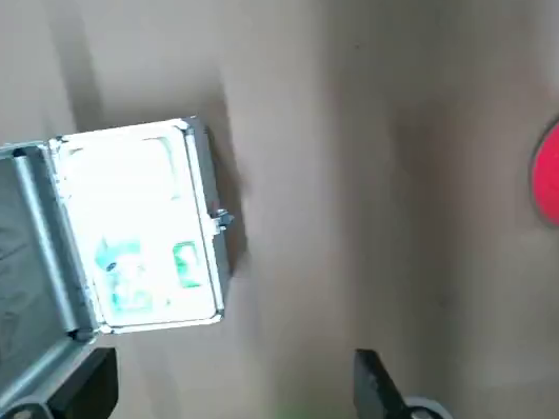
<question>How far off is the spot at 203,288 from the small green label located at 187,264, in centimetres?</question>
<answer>Around 3.7 centimeters.</answer>
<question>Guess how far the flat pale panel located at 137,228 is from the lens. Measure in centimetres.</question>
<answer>Around 50.2 centimeters.</answer>
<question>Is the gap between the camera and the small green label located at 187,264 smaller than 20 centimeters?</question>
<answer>No.</answer>
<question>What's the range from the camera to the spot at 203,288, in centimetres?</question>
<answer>Around 51.1 centimeters.</answer>
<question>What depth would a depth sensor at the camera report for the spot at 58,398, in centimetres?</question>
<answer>Around 10.4 centimeters.</answer>
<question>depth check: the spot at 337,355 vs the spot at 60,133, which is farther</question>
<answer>The spot at 337,355.</answer>
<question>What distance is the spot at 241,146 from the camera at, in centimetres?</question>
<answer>Around 57.2 centimeters.</answer>
